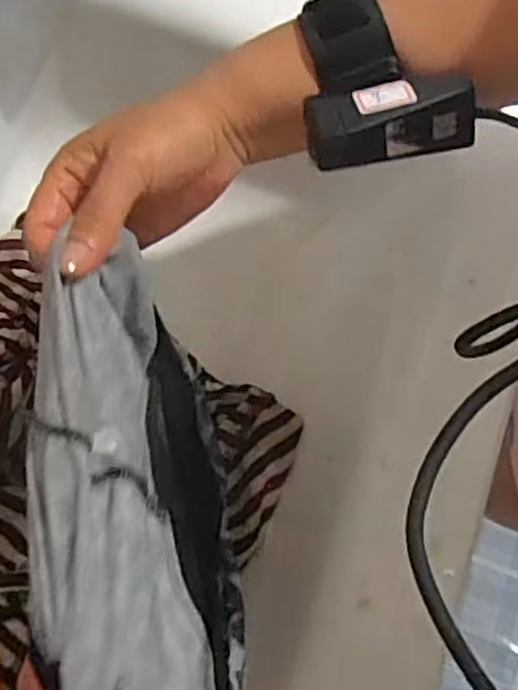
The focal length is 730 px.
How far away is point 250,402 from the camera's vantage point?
50.8cm

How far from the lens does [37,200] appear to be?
12.54 inches

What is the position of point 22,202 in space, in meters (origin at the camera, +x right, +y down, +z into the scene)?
(-0.181, -0.109, 0.533)

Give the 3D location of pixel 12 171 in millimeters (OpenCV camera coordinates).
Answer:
(-185, -129, 519)

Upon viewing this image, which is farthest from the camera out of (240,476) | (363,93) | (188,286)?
(188,286)

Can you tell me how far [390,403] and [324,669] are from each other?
0.591 feet

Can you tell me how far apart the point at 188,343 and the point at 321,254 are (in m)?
0.12

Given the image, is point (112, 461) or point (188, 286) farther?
point (188, 286)

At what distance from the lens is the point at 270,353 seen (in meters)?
0.57

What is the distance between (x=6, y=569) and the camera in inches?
17.69

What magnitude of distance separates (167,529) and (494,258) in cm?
33.6

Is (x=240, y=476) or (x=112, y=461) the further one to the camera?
(x=240, y=476)

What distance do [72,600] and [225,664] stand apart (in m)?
0.09

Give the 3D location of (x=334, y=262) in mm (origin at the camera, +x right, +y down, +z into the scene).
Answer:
(56, -65, 563)

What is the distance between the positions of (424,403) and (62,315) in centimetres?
34.9

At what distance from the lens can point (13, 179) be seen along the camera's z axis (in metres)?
0.52

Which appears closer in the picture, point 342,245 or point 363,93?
point 363,93

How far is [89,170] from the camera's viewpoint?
321 millimetres

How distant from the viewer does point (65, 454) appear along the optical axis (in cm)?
28.7

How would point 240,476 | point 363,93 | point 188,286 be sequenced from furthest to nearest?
point 188,286
point 240,476
point 363,93

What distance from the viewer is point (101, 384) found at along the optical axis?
1.021 ft

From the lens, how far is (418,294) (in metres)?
0.57
